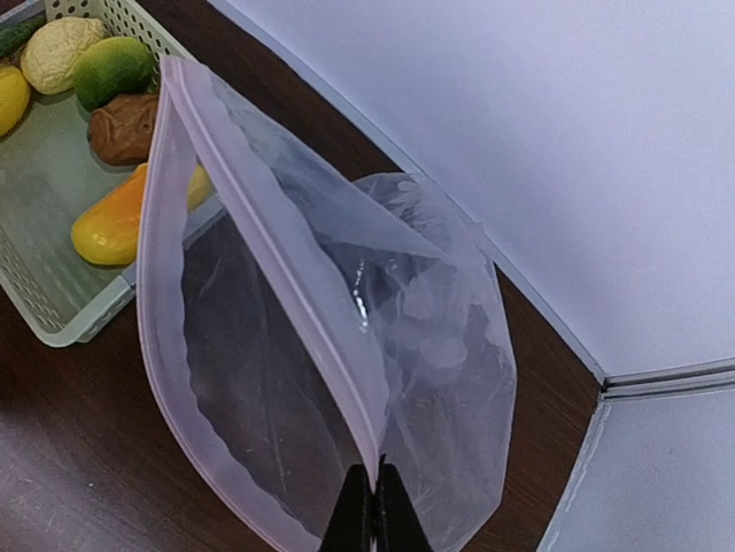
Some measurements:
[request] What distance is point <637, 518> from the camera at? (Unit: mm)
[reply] ~343 millimetres
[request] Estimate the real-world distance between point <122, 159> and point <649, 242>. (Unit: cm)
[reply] ~50.0 centimetres
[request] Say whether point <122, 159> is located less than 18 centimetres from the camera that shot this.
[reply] no
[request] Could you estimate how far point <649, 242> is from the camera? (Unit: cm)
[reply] ~33.8 centimetres
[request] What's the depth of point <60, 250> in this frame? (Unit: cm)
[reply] ~24.5 centimetres
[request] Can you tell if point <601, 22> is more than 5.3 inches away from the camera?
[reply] yes
